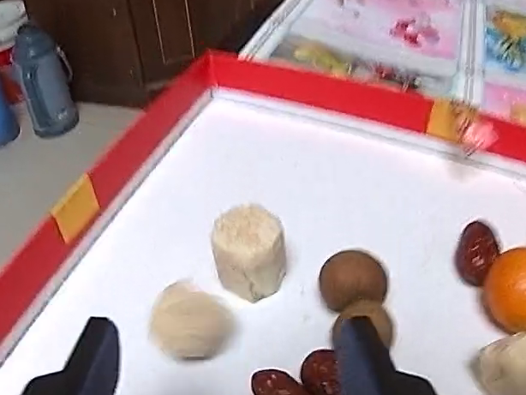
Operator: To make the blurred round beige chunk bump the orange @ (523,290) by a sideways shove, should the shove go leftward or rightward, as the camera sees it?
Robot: Rightward.
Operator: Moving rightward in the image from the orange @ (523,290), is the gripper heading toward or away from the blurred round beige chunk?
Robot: Away from.
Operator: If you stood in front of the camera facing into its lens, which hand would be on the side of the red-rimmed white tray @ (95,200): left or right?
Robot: Right.
